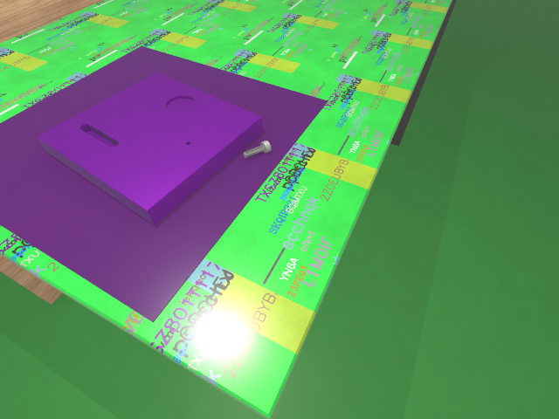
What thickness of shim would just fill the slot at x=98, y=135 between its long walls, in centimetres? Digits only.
1.2

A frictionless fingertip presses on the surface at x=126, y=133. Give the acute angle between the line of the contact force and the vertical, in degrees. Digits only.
0

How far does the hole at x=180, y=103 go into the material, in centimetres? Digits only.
0.5

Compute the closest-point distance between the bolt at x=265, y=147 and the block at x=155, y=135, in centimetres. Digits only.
1.2

